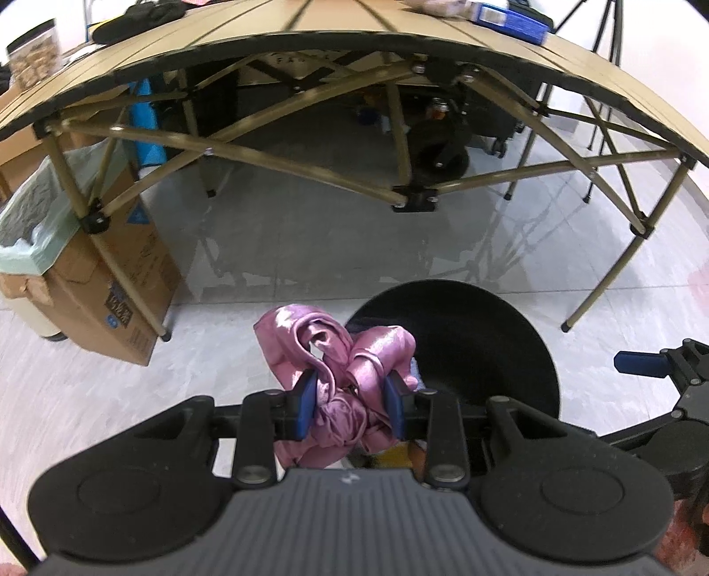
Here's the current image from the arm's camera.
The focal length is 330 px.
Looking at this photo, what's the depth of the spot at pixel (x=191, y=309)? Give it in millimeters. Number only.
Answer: 606
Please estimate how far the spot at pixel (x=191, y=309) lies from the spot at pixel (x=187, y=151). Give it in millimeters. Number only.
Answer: 407
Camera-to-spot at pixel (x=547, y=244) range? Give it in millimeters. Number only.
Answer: 751
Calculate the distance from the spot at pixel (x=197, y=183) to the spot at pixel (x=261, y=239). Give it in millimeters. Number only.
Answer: 327
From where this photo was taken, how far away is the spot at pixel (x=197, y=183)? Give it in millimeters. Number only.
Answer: 828
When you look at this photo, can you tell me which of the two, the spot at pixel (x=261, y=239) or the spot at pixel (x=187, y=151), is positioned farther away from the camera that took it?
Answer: spot at pixel (x=261, y=239)
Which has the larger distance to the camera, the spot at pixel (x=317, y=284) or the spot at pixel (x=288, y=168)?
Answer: spot at pixel (x=317, y=284)
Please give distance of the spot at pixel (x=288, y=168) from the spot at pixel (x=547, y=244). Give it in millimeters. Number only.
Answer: 738
